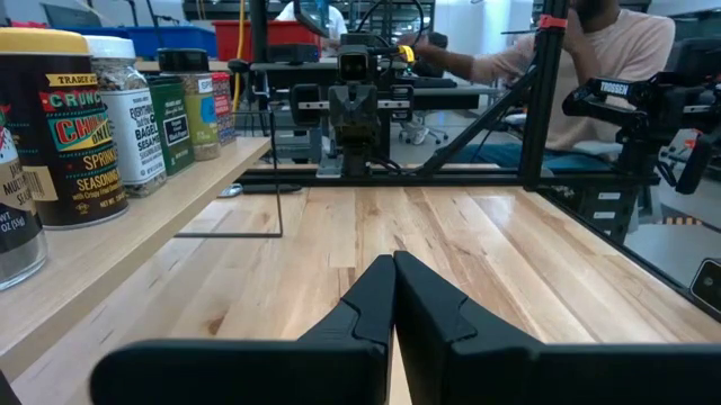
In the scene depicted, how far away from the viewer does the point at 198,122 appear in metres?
0.358

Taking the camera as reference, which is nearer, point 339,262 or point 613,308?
point 613,308

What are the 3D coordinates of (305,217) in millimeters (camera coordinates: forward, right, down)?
(618, -97, 19)

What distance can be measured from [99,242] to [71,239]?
18 mm

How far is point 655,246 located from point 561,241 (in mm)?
2536

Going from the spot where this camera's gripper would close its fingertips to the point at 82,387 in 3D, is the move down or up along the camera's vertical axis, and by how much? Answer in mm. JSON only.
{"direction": "down", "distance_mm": 129}

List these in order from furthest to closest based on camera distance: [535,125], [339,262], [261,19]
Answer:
[261,19] → [535,125] → [339,262]

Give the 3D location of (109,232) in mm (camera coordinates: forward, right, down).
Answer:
(217, -152, 16)

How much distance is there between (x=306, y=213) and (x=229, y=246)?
154 millimetres

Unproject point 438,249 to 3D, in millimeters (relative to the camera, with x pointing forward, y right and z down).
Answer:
(515, 106, 60)

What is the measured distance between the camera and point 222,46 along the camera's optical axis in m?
2.253

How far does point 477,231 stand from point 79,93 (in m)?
0.510

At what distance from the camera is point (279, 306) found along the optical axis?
1.291 ft

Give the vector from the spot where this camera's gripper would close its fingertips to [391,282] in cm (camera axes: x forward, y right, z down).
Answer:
(-2.8, -0.4, -0.2)

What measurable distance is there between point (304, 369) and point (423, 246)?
49.7cm

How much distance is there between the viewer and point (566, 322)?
37.0 cm

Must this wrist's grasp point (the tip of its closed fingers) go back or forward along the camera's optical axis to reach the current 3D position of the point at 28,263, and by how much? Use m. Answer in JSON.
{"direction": "forward", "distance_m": 0.056}

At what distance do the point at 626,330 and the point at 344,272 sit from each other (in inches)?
12.01

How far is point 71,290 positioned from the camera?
16.4 centimetres

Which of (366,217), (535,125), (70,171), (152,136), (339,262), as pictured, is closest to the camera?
(70,171)

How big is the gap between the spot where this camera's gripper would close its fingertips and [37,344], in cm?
14.2

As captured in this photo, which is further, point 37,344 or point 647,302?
point 647,302

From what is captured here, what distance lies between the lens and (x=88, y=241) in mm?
206

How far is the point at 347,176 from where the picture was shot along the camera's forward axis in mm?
785

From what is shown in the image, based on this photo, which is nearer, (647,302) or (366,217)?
(647,302)

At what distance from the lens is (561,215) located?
2.072ft

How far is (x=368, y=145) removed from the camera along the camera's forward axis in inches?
29.34
